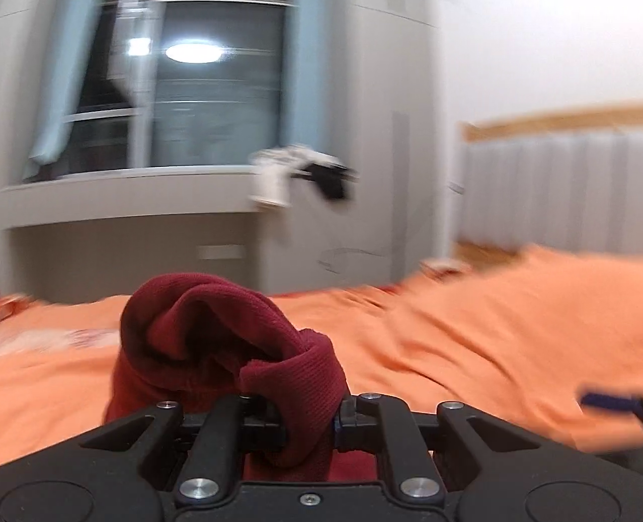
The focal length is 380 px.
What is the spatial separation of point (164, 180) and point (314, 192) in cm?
74.7

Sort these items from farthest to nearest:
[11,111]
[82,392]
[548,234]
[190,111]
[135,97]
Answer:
[190,111] → [135,97] → [11,111] → [548,234] → [82,392]

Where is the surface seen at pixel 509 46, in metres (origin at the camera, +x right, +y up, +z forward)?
(0.923, 1.080, 1.491)

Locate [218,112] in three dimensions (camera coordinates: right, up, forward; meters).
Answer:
(-0.711, 1.046, 2.456)

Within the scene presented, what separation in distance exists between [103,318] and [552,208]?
1508 millimetres

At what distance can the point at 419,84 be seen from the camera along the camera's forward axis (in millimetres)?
2035

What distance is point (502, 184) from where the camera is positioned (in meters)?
1.349

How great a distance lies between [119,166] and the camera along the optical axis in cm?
219.3

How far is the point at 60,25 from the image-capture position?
1.627 metres

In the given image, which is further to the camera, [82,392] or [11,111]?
[11,111]

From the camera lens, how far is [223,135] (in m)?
2.492

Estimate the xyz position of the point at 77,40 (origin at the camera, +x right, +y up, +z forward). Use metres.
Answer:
(-1.474, 1.399, 1.687)

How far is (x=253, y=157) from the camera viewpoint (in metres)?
2.589

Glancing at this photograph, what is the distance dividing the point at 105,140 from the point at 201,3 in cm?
121.3

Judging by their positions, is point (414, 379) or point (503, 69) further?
point (503, 69)

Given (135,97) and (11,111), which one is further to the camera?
(135,97)

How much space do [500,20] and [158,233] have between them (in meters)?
2.280

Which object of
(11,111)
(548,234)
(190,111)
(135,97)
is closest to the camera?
(548,234)

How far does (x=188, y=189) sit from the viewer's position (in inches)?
67.97

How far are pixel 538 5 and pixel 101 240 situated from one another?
2.686 m

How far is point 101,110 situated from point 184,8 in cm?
96.6

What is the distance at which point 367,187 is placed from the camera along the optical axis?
2.014 meters

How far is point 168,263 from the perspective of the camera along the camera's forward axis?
2213 mm
